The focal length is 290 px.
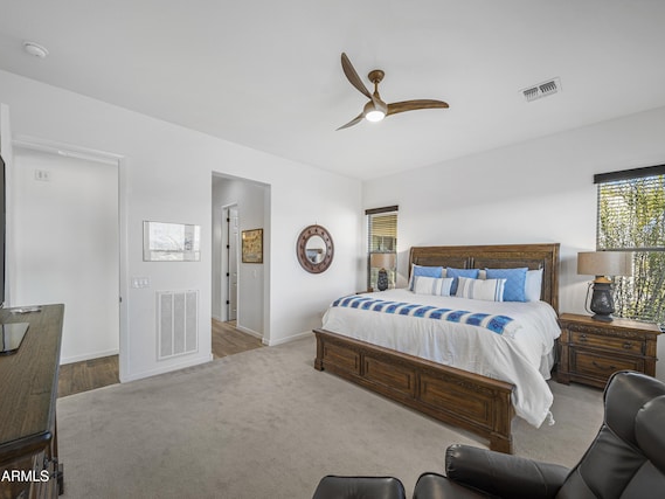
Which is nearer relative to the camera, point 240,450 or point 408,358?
point 240,450

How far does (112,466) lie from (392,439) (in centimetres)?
190

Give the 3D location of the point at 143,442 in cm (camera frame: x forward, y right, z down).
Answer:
(219, -139, 142)

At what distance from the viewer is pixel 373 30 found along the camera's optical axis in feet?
6.59

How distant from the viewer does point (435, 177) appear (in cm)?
491

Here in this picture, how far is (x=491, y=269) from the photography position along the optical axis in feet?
12.9

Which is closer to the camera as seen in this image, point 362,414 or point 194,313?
point 362,414

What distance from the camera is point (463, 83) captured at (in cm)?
262

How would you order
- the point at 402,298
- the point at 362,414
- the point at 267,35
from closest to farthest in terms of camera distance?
the point at 267,35 < the point at 362,414 < the point at 402,298

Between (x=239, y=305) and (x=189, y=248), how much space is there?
6.84ft

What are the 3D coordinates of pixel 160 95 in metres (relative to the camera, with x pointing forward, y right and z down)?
(2.89, -1.67, -1.50)

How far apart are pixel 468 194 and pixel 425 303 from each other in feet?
7.27

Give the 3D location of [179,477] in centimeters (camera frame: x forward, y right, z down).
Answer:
(186, -96, 143)

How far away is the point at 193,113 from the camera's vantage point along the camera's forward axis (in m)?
3.26

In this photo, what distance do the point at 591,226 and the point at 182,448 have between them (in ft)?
15.3

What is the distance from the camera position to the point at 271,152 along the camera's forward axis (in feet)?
14.5

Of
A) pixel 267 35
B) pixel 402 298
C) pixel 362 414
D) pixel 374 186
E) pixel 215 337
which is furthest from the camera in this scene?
pixel 374 186

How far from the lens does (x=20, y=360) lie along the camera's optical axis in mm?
1103

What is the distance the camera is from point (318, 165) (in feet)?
16.5

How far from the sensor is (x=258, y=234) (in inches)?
194

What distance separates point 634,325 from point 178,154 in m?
5.23

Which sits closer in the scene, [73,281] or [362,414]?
[362,414]

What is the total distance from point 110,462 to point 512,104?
453cm
